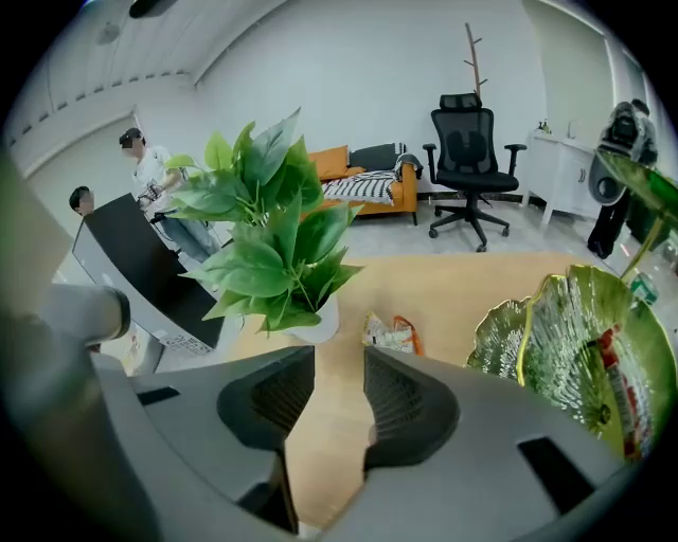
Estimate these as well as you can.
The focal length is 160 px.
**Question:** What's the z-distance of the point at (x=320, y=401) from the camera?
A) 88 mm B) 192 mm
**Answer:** B

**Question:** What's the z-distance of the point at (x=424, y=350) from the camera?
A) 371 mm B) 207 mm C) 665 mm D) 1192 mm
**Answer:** B

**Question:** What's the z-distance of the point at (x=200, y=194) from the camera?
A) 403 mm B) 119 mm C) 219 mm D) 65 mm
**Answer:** B

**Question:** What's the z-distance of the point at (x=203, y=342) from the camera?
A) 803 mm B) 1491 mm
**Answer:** A

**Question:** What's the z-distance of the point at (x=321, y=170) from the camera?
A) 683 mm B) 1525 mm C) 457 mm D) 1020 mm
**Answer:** B

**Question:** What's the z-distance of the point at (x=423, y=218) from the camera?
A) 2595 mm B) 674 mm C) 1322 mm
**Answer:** C

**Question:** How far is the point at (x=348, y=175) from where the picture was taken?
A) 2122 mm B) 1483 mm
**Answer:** B

